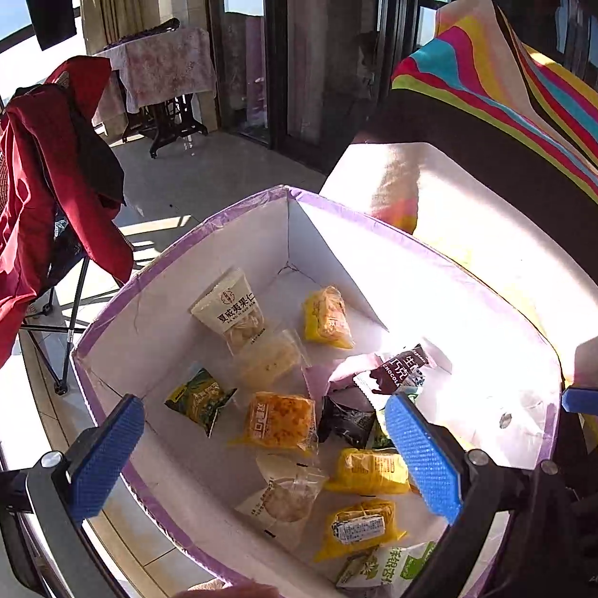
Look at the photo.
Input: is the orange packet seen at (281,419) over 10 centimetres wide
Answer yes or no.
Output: No
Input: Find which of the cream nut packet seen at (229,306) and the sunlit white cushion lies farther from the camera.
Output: The cream nut packet is the more distant one.
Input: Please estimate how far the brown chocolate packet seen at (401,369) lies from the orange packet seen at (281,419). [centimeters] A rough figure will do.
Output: It's about 12 centimetres.
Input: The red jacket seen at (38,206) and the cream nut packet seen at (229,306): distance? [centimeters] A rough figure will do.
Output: Straight line: 47 centimetres.
